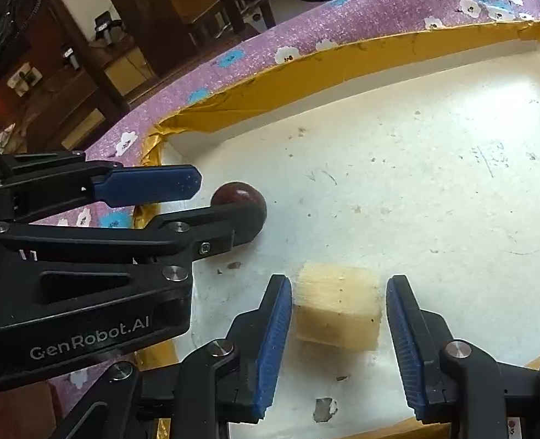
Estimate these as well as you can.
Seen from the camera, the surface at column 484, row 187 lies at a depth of 6.0 inches.
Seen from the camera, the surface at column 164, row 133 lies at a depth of 7.6 inches.
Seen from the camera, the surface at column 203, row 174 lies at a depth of 8.3 inches.
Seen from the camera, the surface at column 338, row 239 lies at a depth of 6.6 inches.
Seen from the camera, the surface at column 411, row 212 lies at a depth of 6.3 inches.
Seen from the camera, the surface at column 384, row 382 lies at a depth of 5.1 inches.
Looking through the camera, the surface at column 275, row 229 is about 7.1 inches away.
